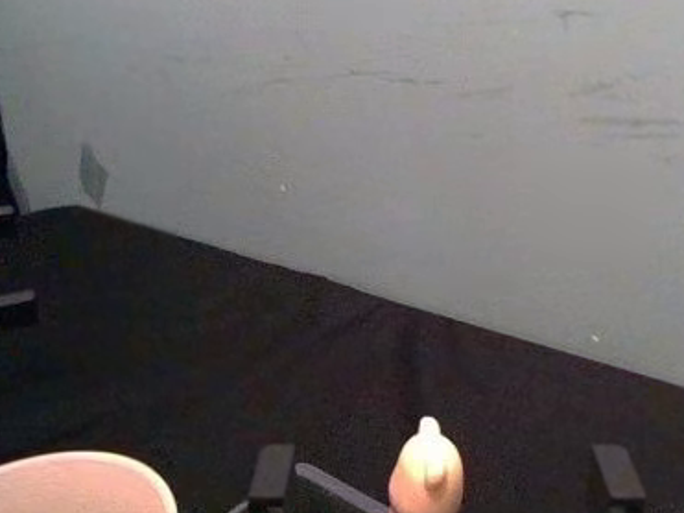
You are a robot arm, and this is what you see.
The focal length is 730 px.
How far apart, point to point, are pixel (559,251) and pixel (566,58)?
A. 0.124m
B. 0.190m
A.
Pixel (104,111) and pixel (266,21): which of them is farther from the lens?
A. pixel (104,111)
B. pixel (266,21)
A.
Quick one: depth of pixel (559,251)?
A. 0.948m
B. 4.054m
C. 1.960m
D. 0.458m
D.
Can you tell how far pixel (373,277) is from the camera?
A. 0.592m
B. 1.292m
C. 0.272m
A.
